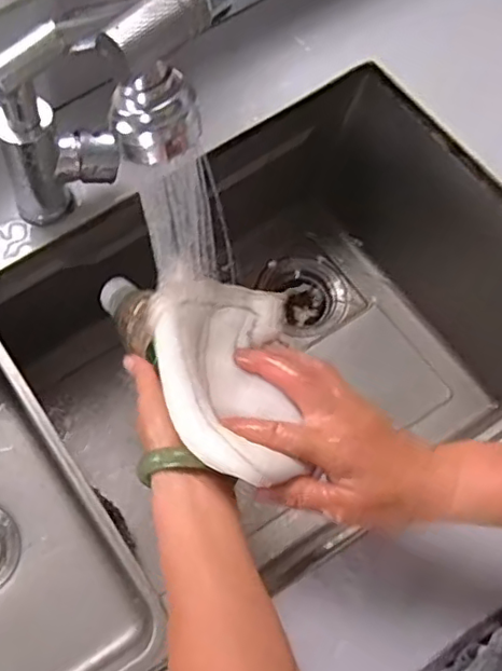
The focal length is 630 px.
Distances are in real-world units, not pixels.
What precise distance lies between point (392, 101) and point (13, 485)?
53.5cm

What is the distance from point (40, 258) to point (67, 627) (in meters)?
0.34

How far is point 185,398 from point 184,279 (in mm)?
101

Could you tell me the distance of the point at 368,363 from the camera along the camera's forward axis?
0.78 metres

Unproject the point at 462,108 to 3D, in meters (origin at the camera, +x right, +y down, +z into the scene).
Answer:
(0.188, -0.210, 0.689)

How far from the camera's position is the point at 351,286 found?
81.8 cm

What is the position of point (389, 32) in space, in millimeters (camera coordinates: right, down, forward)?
(124, -293, 705)

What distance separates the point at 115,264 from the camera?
65.5cm

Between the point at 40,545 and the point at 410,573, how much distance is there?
32.0 centimetres

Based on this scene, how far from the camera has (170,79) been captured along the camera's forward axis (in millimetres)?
328

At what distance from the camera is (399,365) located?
78.7 cm

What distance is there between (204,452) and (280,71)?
427 millimetres

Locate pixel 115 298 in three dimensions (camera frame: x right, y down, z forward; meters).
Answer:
(-0.125, -0.032, 0.567)

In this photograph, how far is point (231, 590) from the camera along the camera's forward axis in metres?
0.37

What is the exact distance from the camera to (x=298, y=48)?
679 millimetres

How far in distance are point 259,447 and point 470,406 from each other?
44.3cm

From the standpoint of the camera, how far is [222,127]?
2.065 feet

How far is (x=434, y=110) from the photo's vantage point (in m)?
0.68

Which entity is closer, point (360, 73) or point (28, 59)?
point (28, 59)
